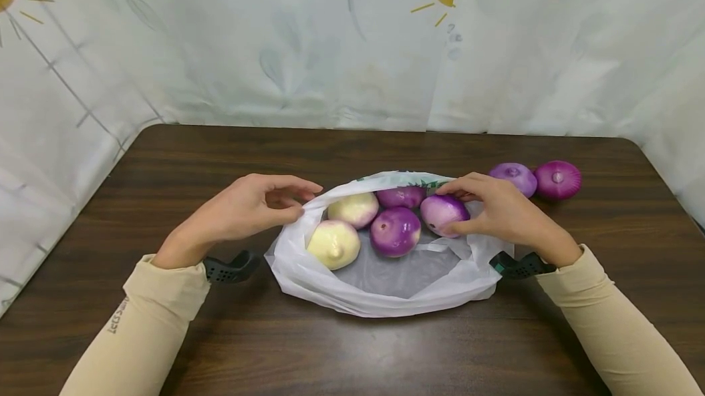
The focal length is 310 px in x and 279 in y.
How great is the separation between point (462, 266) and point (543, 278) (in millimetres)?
96

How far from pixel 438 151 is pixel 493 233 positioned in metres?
0.270

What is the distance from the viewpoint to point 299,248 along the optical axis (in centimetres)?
38.1

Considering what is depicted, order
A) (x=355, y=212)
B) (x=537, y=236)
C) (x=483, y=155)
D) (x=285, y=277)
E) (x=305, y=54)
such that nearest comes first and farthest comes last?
(x=537, y=236) → (x=285, y=277) → (x=355, y=212) → (x=305, y=54) → (x=483, y=155)

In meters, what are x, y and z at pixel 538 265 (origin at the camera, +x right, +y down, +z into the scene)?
(0.222, 0.090, 0.349)

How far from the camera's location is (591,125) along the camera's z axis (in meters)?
0.584

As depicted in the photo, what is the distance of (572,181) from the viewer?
1.535ft

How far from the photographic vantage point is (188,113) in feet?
2.074

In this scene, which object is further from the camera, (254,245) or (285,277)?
(254,245)

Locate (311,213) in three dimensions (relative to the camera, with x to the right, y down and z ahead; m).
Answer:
(-0.053, 0.023, 0.415)

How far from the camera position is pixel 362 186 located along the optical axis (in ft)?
1.390

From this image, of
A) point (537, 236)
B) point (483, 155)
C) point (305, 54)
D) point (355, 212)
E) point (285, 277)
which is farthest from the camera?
point (483, 155)

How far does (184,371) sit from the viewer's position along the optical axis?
0.388 m

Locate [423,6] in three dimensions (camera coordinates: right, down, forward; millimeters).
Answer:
(97, -291, 407)

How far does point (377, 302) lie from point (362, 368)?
3.79 inches

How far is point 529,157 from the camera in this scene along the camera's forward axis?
1.843 feet

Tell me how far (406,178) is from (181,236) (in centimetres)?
27.4

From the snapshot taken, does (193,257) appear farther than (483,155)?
No

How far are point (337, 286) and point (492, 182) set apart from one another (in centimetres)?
23.6

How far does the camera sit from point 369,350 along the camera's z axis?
386 millimetres

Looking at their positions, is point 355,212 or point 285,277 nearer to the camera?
point 285,277

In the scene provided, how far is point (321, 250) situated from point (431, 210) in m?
0.164

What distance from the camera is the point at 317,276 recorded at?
358 mm
